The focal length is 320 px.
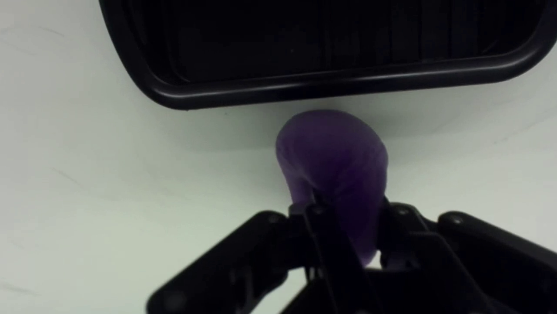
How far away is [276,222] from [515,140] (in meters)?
0.17

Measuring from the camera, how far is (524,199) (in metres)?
0.20

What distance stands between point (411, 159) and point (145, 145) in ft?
0.59

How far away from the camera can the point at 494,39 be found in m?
0.19

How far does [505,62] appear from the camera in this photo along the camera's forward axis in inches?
6.58

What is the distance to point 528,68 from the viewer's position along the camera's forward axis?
168 millimetres

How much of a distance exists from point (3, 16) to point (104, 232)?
0.531 ft

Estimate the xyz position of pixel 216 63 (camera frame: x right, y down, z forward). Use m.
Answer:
(-0.041, -0.061, 0.206)

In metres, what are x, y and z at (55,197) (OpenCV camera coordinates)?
(-0.167, 0.029, 0.238)

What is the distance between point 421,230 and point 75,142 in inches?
9.06

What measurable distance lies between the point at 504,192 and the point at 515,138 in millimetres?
35

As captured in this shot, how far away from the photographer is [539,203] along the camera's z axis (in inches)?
8.06

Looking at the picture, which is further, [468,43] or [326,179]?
[468,43]

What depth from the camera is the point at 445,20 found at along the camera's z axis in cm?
18.9

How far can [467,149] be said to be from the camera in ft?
0.67

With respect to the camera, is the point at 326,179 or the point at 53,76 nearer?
the point at 326,179

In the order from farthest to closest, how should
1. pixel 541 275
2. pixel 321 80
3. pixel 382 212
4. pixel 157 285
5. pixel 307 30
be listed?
1. pixel 157 285
2. pixel 307 30
3. pixel 321 80
4. pixel 382 212
5. pixel 541 275

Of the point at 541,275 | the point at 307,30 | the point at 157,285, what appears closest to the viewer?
the point at 541,275

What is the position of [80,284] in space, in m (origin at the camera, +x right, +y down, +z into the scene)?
(-0.156, 0.098, 0.249)

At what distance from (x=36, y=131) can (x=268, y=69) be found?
0.17 meters

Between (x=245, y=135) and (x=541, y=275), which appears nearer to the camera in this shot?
(x=541, y=275)

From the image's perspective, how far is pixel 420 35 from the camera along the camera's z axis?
0.628 ft

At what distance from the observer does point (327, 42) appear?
197mm
